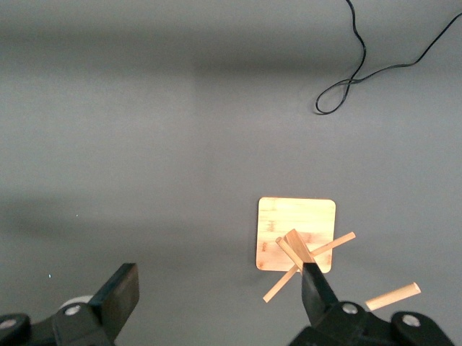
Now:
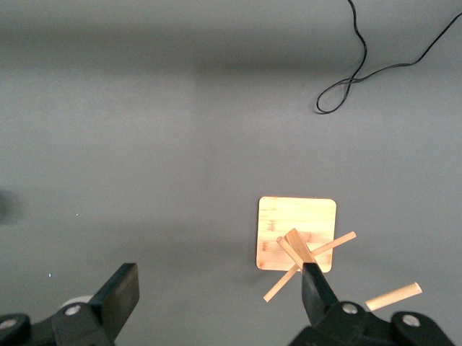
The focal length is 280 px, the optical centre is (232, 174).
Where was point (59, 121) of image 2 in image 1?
[59, 122]
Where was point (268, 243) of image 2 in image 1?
[267, 243]
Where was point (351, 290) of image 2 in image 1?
[351, 290]
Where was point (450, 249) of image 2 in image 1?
[449, 249]
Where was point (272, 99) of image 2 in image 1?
[271, 99]
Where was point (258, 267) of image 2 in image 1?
[258, 267]
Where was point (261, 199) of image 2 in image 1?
[261, 199]
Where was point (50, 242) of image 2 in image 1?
[49, 243]
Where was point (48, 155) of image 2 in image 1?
[47, 156]
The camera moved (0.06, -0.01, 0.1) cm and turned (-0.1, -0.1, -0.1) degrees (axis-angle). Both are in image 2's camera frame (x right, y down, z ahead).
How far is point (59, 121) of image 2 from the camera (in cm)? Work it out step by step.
Same point in image 1: (59, 122)
Lens distortion: small
Corrected for the turn = (59, 122) rotated by (0.1, 0.1, 0.1) degrees = (60, 121)
Disparity in x = 60 - 59 = 1 px, too small to triangulate
Depth: about 60.0 cm
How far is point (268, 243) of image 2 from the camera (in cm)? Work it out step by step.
Same point in image 1: (267, 243)
Lens distortion: small
Corrected for the turn = (267, 243) rotated by (0.1, 0.1, 0.1) degrees = (267, 243)
Disparity in x = 267 - 268 = -1 px, too small to triangulate
Depth: about 59.2 cm
